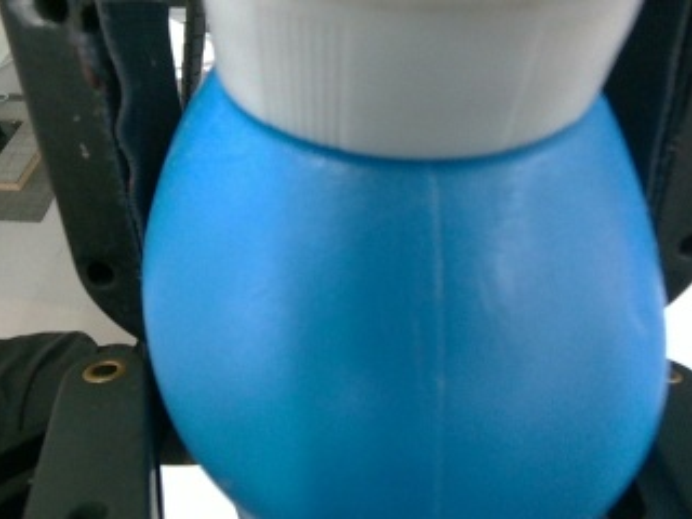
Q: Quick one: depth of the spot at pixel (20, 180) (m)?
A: Around 1.257 m
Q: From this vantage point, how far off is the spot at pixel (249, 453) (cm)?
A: Around 6.2 cm
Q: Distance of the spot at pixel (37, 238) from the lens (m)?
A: Around 1.168 m
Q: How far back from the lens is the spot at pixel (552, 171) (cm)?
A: Around 5.5 cm
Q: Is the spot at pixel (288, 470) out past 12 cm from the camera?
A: Nope
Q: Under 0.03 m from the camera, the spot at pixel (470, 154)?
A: Nope
